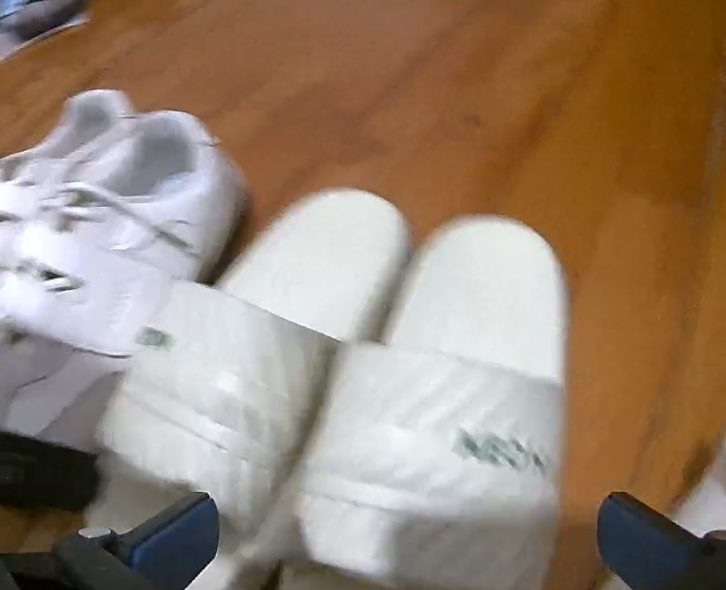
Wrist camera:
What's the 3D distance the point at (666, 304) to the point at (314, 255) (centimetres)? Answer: ~20.7 centimetres
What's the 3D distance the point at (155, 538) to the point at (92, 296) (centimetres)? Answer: ~21.2 centimetres
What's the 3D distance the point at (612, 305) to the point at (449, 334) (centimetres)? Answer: ~11.4 centimetres
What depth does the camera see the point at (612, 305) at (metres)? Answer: ~0.325 metres
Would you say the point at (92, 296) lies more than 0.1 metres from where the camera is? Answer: Yep
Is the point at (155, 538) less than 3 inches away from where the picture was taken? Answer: Nope
